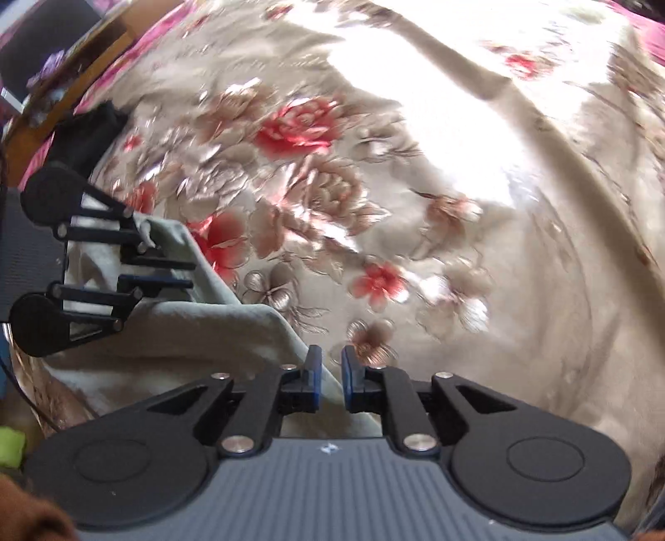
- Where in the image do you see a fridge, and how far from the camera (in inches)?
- Not visible
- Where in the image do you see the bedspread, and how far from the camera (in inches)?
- <456, 166>, 9 inches
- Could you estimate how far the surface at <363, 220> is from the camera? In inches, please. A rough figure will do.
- 9 inches
